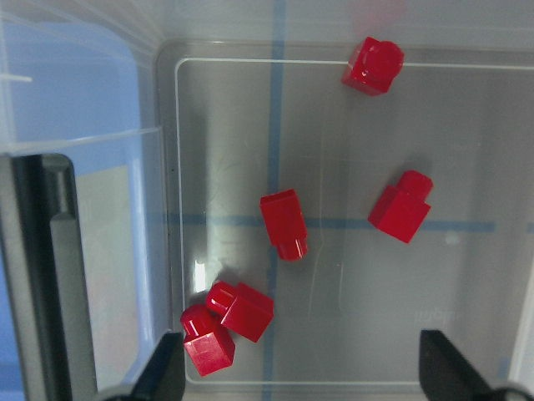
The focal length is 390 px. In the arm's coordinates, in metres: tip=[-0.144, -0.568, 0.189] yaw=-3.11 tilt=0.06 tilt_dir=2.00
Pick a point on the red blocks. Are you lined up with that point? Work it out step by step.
Red blocks: at (284, 220)
Spot straight below the gripper: (281, 240)
Error right in the picture: about 0.003 m
Error up in the picture: about 0.016 m
Picture right, in the arm's axes = (cos(yaw), sin(yaw)) = (cos(-3.11), sin(-3.11)) = (-1.000, -0.032)
Picture up, in the arm's axes = (-sin(yaw), cos(yaw)) = (0.032, -1.000)
Move = error right * picture right + error up * picture up = 0.003 * (-1.000, -0.032) + 0.016 * (0.032, -1.000) = (-0.002, -0.016) m
Goal = tip + move = (-0.144, -0.568) + (-0.002, -0.016) = (-0.146, -0.584) m
Distance to move = sqrt((-0.002)^2 + (-0.016)^2) = 0.016 m
Lined up (within 0.02 m)? 0.016 < 0.02, so yes
